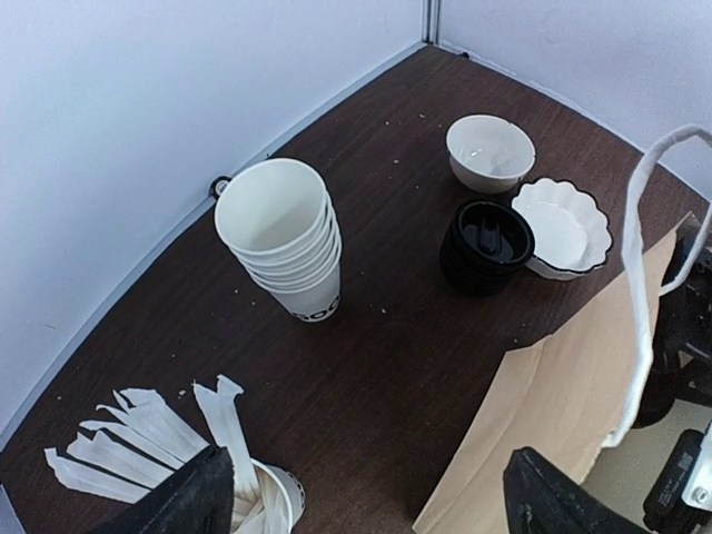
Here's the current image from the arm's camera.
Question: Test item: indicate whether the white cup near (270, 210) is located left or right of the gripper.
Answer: left

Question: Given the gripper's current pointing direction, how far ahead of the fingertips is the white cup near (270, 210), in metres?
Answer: 0.237

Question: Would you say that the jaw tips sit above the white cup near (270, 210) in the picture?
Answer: no

